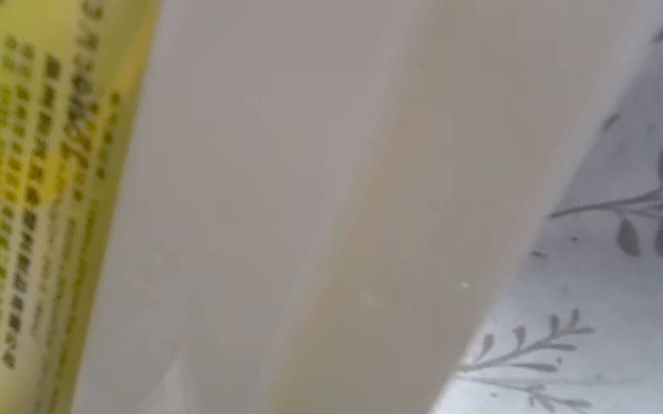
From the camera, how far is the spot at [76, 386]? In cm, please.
7.0
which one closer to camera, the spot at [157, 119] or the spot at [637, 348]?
spot at [157, 119]
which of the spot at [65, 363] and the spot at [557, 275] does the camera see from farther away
spot at [557, 275]
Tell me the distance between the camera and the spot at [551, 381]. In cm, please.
14.1
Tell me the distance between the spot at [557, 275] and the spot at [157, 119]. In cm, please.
10.4
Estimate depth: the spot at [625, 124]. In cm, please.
13.1
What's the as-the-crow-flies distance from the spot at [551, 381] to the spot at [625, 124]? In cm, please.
5.3
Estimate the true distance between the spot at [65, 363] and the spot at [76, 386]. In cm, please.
0.3
